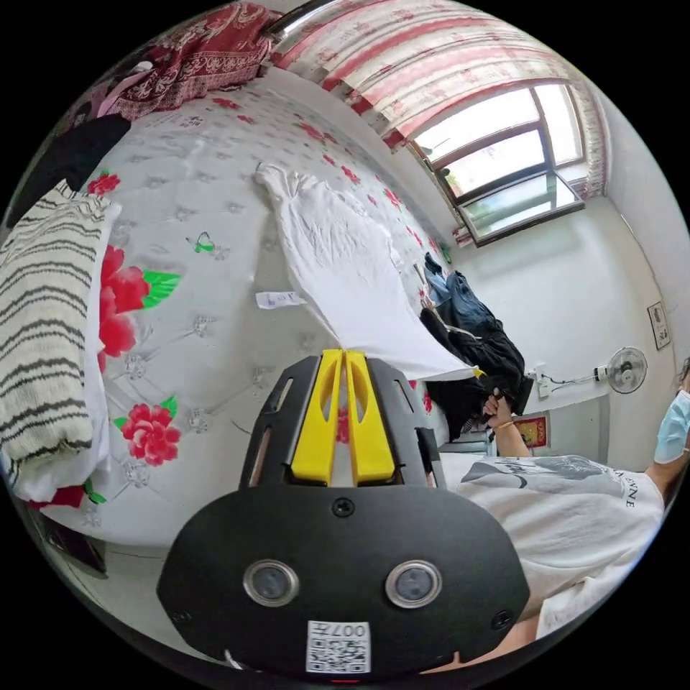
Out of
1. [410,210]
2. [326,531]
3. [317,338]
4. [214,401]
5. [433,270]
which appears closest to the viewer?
[326,531]

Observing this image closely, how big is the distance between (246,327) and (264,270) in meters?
0.12

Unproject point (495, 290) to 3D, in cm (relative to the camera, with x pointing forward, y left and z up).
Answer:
(171.6, -155.3, 63.2)

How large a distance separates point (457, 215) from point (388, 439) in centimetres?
243.7

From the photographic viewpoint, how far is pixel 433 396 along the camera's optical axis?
67.2 centimetres

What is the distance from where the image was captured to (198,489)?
16.8 centimetres

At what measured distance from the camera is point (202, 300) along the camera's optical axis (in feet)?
0.79

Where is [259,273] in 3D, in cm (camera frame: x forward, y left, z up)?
(32.3, 15.4, 13.8)

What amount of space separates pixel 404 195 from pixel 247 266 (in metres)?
1.81

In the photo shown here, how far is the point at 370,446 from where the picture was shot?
69 mm

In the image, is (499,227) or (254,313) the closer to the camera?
(254,313)

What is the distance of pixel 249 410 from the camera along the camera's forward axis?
0.26 metres

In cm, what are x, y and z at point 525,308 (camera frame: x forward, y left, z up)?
(147.3, -173.8, 41.3)

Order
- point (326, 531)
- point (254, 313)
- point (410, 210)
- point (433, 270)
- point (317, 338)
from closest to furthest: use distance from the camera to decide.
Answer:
1. point (326, 531)
2. point (254, 313)
3. point (317, 338)
4. point (433, 270)
5. point (410, 210)

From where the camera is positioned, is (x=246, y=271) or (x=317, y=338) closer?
(x=246, y=271)

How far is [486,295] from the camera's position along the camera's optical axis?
1.79m

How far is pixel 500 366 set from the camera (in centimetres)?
72.2

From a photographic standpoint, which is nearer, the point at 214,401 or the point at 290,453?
the point at 290,453

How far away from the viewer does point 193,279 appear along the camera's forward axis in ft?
0.77

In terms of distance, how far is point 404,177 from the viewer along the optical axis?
1287 mm

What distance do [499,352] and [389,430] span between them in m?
0.96

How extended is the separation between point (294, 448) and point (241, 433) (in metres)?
0.22

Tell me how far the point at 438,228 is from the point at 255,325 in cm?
230.9
